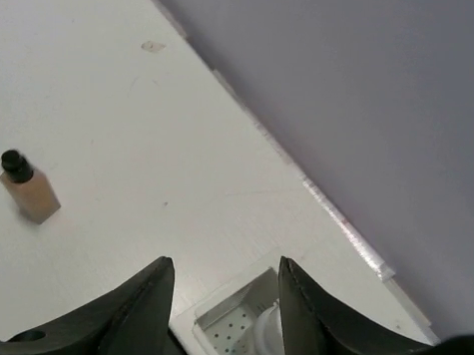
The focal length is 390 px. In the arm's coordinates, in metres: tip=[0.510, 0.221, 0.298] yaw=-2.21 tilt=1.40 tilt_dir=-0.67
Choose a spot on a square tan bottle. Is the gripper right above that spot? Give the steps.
Square tan bottle: pixel (27, 183)
Spot straight below the gripper: (194, 347)
Error right in the picture ≈ -0.165 m
Error up in the picture ≈ 0.155 m
Picture right, in the arm's axes = (cos(yaw), sin(yaw)) = (cos(-2.21), sin(-2.21)) = (-0.597, -0.803)
Picture up, in the arm's axes = (-sin(yaw), cos(yaw)) = (0.803, -0.597)
Move = error right * picture right + error up * picture up = -0.165 * (-0.597, -0.803) + 0.155 * (0.803, -0.597) = (0.223, 0.040) m
New position = tip + move = (0.510, 0.221) + (0.223, 0.040) = (0.733, 0.261) m
Distance to move = sqrt(0.223^2 + 0.040^2) = 0.227 m
Lined up (within 0.02 m)? 0.227 >= 0.02, so no
